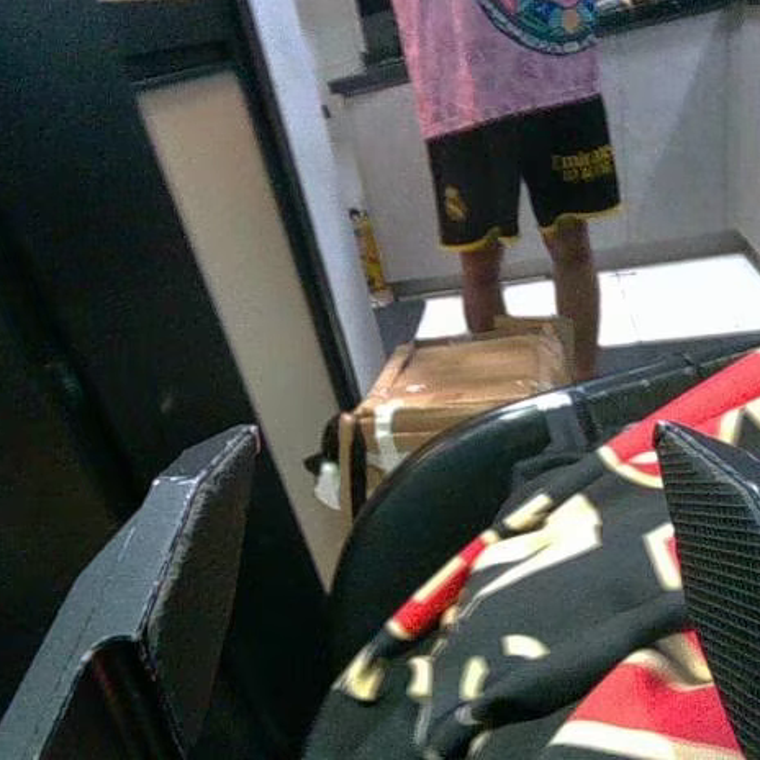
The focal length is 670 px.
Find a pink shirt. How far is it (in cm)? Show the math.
Position in the image: (500, 46)
Edges: (405, 57), (593, 13)
Span in pixels = √((593 − 405)² + (57 − 13)²) = 193 px
True span ≈ 32.5 cm
Distance from the camera = focal length × true span / span in pixels = 670 × 32.5 / 193 = 112.8 cm
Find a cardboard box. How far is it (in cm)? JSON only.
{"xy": [434, 384], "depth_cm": 101.0}
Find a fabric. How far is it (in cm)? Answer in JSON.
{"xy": [547, 646], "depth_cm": 18.5}
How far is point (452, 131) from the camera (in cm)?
118.9
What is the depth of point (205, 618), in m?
0.084
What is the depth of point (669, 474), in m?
0.108
